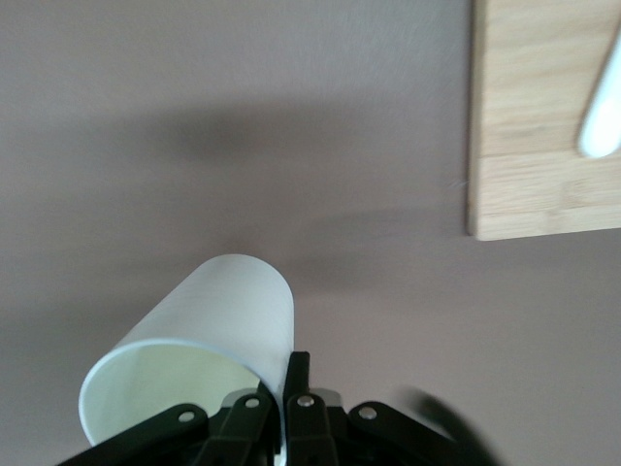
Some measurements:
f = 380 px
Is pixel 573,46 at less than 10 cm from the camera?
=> nope
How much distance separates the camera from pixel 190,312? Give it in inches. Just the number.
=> 5.0
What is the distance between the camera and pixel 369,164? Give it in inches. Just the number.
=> 9.3
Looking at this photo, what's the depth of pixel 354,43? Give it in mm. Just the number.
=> 211
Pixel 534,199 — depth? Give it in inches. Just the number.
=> 8.9
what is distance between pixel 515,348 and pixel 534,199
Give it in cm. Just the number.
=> 12.4
